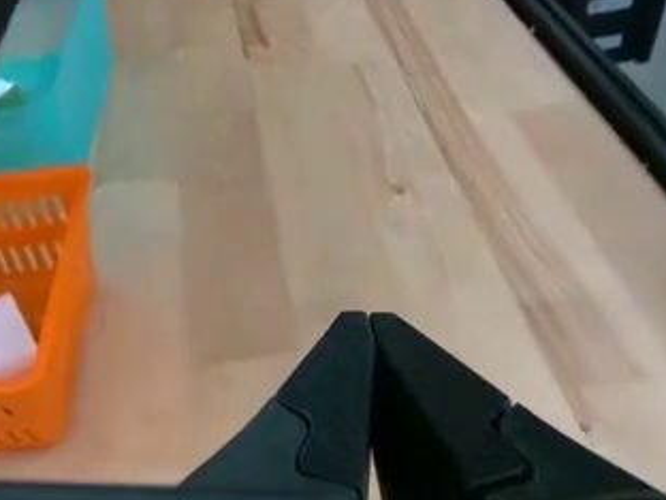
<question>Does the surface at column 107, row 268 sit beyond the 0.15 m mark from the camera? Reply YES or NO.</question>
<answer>YES</answer>
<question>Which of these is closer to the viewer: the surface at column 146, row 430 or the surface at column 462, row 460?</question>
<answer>the surface at column 462, row 460</answer>
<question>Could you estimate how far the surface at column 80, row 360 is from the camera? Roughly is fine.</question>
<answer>0.28 m</answer>
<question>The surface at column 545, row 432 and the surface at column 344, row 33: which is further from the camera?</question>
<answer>the surface at column 344, row 33</answer>
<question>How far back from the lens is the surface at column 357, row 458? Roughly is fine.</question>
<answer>0.06 m</answer>
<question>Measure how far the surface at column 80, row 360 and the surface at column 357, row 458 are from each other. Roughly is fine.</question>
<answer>0.24 m</answer>
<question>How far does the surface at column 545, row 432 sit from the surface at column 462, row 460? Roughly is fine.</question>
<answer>0.01 m</answer>
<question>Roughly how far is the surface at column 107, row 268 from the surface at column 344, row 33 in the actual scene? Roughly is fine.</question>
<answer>0.25 m</answer>
